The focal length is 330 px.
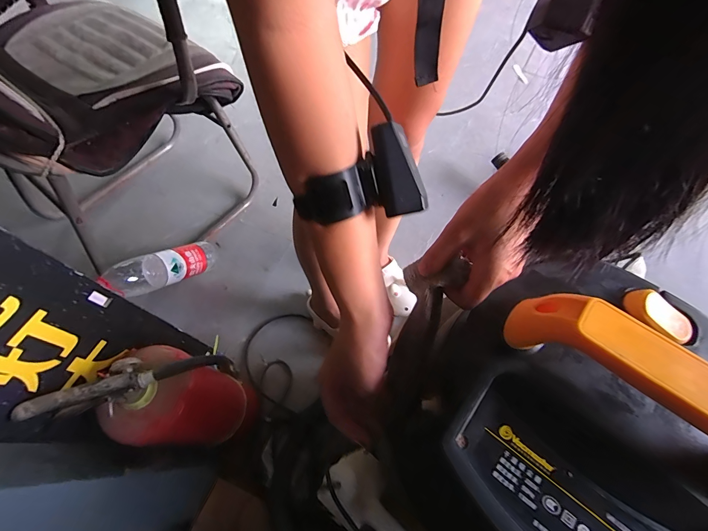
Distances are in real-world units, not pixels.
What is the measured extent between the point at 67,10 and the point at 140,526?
1052mm

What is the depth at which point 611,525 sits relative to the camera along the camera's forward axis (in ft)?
0.74

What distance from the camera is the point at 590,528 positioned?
22.2 centimetres

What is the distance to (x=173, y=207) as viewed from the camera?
1039mm

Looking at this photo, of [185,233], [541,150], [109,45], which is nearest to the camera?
[541,150]

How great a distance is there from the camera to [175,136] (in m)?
1.14

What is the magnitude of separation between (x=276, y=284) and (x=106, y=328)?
49.4 cm

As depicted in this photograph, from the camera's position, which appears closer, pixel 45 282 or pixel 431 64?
pixel 45 282

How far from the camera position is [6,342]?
33.1 cm

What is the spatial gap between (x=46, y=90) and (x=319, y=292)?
630mm

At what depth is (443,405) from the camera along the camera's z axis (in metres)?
0.27

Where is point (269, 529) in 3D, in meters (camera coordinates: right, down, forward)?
(-0.159, 0.493, 0.619)

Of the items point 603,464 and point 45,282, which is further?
point 45,282

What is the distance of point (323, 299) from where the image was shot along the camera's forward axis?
2.523ft

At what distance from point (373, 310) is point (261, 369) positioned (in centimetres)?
61.9

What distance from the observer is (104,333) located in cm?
43.5

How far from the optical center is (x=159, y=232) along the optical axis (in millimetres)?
1004

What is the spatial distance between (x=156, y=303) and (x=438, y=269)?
2.733 feet

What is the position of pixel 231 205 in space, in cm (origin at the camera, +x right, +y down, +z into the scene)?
(-38.7, -18.8, 104.4)

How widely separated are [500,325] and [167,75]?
748 millimetres

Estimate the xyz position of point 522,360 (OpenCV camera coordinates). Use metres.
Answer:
(0.132, 0.074, 0.259)

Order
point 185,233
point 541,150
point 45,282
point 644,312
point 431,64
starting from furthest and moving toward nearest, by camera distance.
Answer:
point 185,233 > point 431,64 > point 45,282 > point 644,312 > point 541,150

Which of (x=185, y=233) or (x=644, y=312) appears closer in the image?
(x=644, y=312)
